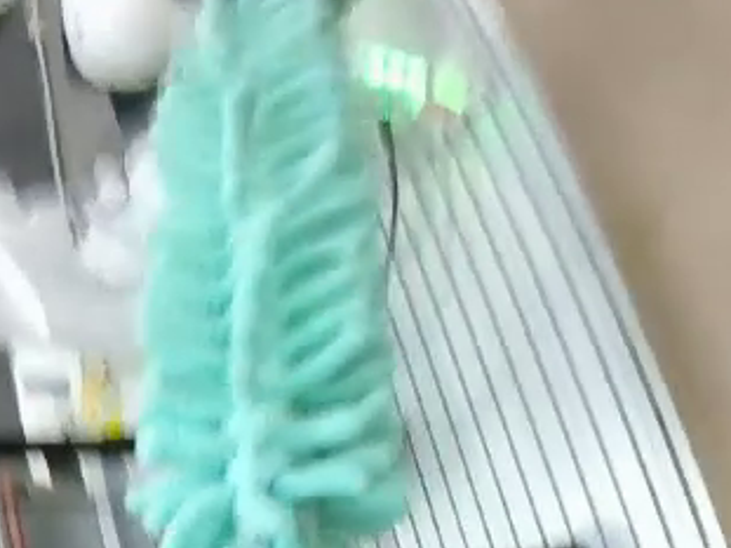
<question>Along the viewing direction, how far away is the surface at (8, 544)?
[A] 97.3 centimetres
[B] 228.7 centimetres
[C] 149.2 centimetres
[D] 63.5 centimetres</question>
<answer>[A]</answer>
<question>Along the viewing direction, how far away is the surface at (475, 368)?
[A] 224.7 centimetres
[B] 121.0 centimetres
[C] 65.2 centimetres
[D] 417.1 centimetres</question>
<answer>[C]</answer>
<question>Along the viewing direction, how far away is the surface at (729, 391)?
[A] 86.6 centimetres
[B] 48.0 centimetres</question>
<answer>[B]</answer>
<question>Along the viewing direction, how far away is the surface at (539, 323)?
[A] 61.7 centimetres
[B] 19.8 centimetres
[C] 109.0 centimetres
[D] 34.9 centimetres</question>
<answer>[A]</answer>
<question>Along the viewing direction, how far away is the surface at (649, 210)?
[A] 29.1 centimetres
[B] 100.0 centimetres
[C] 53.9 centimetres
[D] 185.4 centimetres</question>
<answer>[C]</answer>
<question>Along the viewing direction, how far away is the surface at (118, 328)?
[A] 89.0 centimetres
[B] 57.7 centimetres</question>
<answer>[A]</answer>
